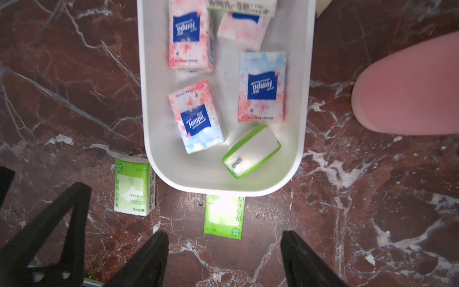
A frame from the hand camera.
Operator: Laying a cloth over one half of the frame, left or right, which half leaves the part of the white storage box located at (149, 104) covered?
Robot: Left
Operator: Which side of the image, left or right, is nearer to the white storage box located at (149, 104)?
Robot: Left
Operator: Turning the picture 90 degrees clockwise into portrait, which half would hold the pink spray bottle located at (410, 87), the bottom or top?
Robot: Bottom
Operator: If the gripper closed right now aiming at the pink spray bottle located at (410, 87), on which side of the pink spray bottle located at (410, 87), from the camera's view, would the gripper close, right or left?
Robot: Left
